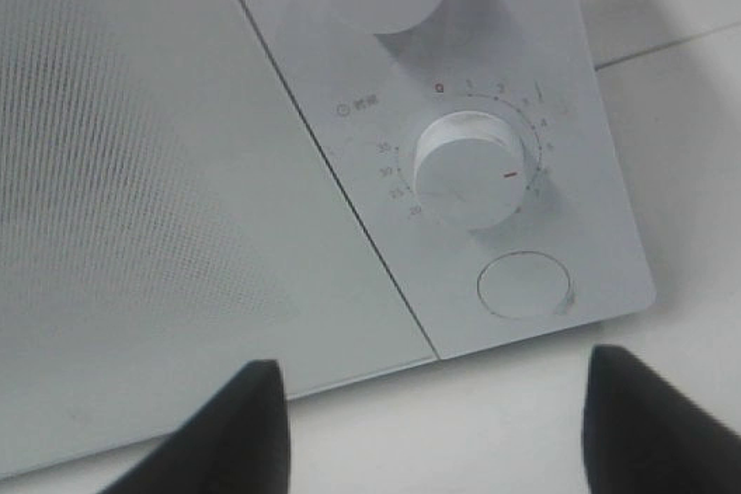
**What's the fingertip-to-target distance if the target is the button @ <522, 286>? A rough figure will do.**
0.15 meters

